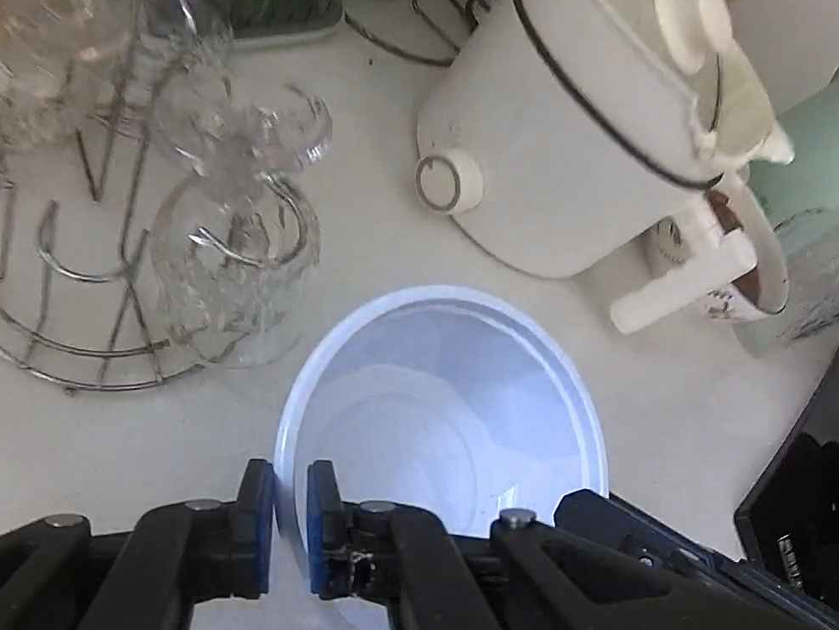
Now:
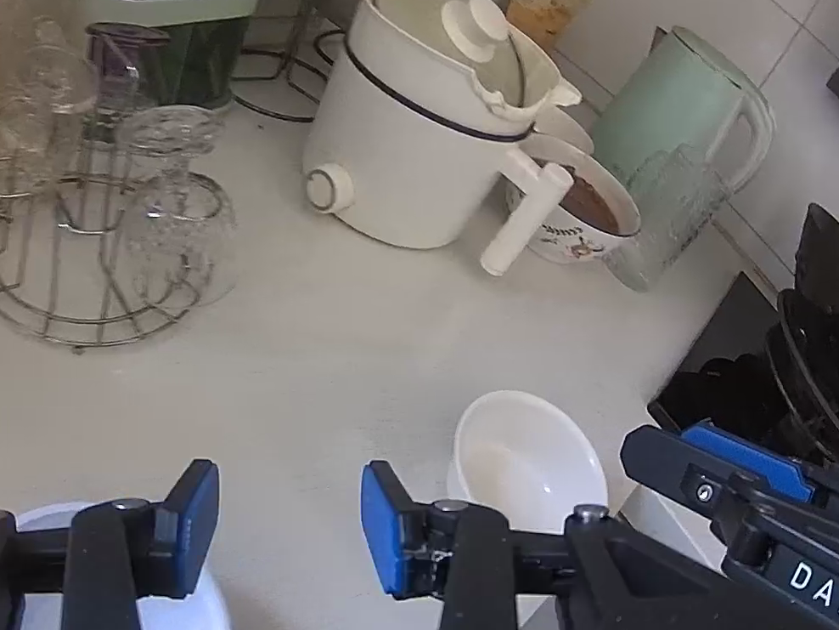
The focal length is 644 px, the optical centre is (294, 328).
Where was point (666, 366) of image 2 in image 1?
[760, 459]
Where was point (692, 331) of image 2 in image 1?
[792, 414]
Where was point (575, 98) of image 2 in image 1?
[786, 153]
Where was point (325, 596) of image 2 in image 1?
out of view
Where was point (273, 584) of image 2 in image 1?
out of view
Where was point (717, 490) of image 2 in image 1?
on the gripper
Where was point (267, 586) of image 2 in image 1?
out of view
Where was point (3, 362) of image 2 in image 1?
out of view
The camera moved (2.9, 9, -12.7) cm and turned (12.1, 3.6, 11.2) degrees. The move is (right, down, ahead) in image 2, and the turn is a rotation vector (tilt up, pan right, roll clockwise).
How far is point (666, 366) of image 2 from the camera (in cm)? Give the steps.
In image 1: (760, 459)
Lens distortion: too large to triangulate
Estimated depth: about 56.3 cm
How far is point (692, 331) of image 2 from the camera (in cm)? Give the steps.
In image 1: (792, 414)
Lens distortion: too large to triangulate
Estimated depth: about 62.2 cm
